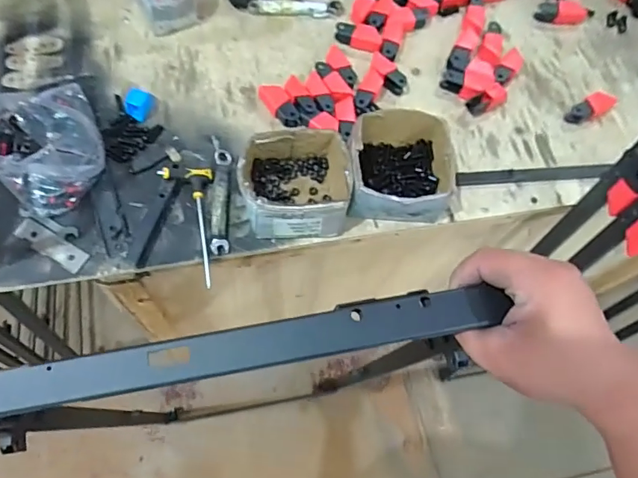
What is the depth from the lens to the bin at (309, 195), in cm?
71.3
